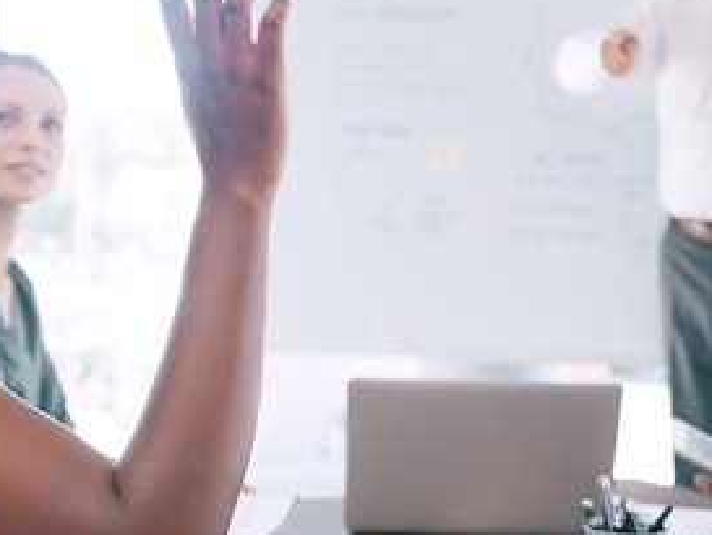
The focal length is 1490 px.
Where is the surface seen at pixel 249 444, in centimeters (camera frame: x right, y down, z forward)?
(-7, 12, 99)

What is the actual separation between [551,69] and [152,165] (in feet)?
5.25

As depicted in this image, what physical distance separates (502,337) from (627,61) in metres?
0.80

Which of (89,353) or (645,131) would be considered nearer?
(645,131)

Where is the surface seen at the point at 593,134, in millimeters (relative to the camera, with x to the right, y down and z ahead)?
(629, -352, 3990)

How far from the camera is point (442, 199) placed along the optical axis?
13.4 feet

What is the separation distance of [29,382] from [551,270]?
167 cm

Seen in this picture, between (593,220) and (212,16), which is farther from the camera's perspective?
(593,220)

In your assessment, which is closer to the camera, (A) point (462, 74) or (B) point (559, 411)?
(B) point (559, 411)

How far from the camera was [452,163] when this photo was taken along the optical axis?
4.07 metres

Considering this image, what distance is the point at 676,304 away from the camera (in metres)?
3.88

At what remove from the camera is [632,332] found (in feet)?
13.1

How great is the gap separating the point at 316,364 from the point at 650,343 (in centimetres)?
149

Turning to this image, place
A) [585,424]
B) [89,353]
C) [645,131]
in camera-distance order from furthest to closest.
[89,353] > [645,131] > [585,424]

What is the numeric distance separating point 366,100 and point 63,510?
3.25m

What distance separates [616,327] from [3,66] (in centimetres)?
181

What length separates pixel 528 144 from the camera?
4023mm

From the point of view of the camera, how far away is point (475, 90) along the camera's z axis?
406 centimetres

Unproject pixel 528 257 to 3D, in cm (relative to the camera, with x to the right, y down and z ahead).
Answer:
(46, -3, 403)

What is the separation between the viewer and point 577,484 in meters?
2.02

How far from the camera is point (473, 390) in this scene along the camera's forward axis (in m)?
2.04

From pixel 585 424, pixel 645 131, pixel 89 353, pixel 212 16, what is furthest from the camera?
pixel 89 353

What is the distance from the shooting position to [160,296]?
16.9 ft
